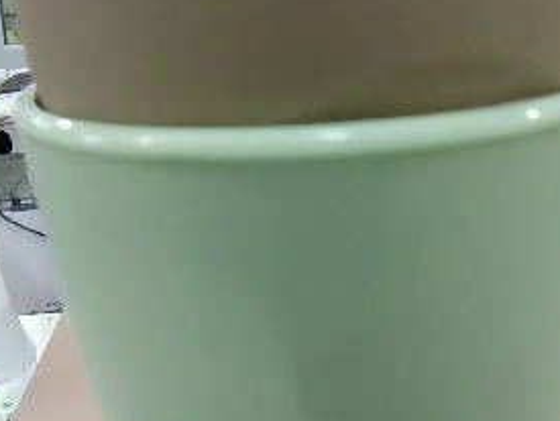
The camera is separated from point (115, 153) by 3 in.
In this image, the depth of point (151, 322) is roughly 3 in.
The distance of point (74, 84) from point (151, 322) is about 1 in.
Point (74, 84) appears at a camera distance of 3 in.
